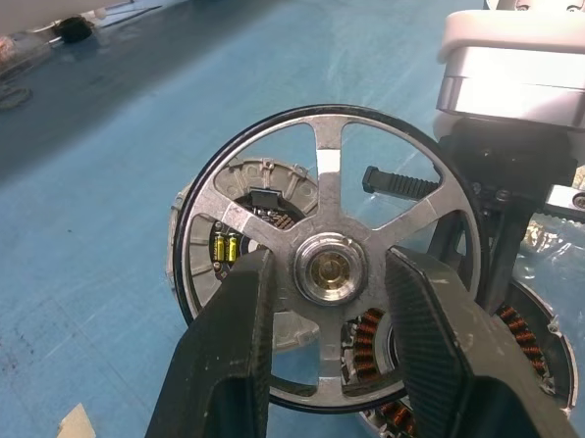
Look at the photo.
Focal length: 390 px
What's the depth of the spoked rotor near 330,207 in this frame?
=> 9.7 centimeters.
What's the depth of the spot at 426,278 in this frame?
=> 7.4 centimeters.
What's the depth of the spot at 453,387 in this frame?
=> 6.0 centimeters.
What's the depth of the spot at 70,36 in this frame?
=> 60.6 centimeters.
What's the depth of the spot at 528,213 in this frame?
=> 13.6 centimeters.
